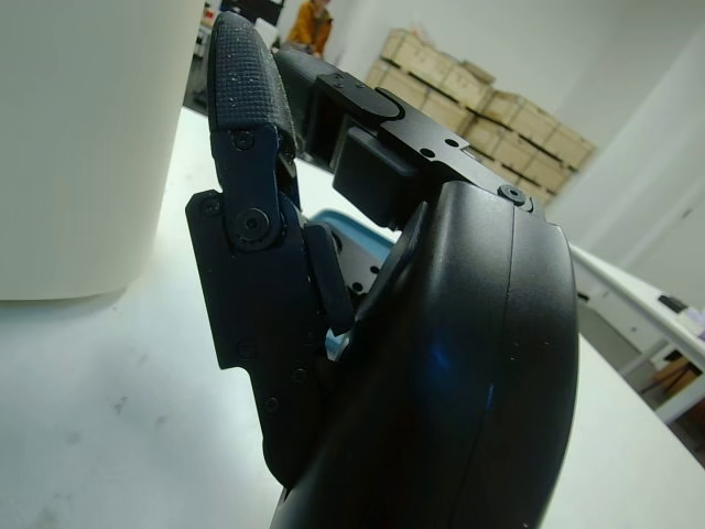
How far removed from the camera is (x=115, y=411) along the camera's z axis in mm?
134

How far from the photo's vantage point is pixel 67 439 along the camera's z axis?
0.390ft

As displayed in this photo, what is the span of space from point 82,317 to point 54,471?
0.240ft

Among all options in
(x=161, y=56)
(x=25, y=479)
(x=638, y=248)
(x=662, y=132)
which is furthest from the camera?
(x=638, y=248)

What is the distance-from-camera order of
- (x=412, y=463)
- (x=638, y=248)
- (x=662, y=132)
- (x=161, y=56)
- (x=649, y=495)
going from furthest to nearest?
(x=638, y=248) > (x=662, y=132) > (x=649, y=495) > (x=161, y=56) > (x=412, y=463)

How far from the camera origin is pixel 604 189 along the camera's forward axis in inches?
109.93

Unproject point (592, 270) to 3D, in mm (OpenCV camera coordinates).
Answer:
(1000, 48, 1309)

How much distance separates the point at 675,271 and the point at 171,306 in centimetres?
396.3

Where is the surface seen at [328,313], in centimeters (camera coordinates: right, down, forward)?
(-0.3, 1.2, 7.5)

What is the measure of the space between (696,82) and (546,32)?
3.954 ft

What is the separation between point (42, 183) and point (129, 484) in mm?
116

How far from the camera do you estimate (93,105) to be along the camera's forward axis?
119 mm

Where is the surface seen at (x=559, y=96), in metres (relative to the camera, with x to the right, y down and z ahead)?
(1.923, -1.429, 2.891)

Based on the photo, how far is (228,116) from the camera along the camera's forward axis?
0.236ft

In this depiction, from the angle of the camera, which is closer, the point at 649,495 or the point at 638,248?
the point at 649,495

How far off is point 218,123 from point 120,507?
13.0cm

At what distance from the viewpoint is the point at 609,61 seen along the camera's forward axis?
2783 mm

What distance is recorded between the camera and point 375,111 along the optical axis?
10.0 centimetres

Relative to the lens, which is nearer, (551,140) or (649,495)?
(649,495)

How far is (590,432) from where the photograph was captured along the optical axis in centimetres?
29.6

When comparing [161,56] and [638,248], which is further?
[638,248]

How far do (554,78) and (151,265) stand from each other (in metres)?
3.626

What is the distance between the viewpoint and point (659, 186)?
2782 millimetres
